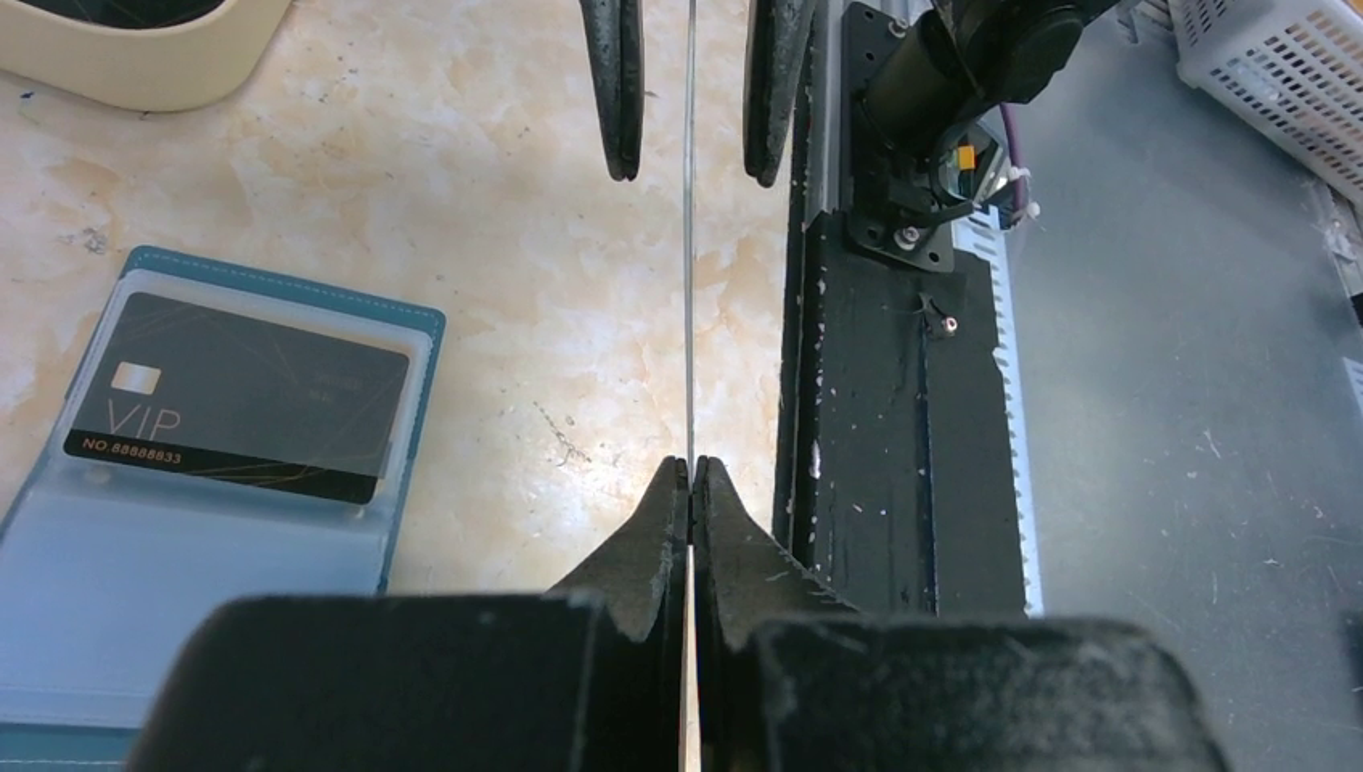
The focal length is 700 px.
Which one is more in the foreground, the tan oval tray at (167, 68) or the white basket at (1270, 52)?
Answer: tan oval tray
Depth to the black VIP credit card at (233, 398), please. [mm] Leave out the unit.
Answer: 220
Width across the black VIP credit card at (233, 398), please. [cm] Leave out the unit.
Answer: 5
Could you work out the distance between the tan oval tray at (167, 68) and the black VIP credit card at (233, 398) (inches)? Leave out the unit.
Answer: 5
